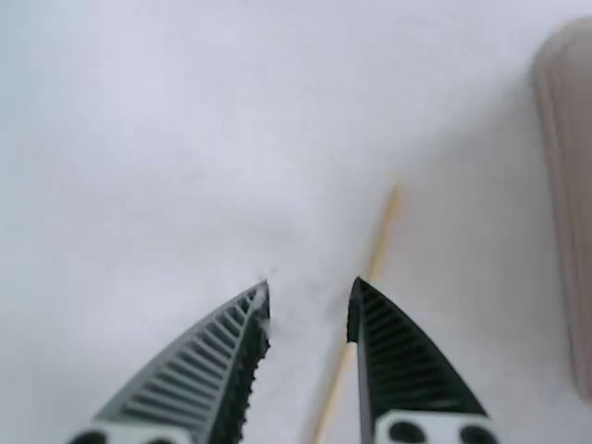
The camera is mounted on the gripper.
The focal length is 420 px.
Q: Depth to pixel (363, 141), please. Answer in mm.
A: 155 millimeters
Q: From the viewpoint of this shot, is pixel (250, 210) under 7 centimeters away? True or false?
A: false
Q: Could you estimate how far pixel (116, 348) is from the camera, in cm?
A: 17.8 centimeters
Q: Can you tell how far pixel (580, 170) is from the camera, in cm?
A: 14.8 centimeters
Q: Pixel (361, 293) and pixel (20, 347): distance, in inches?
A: 5.8 inches
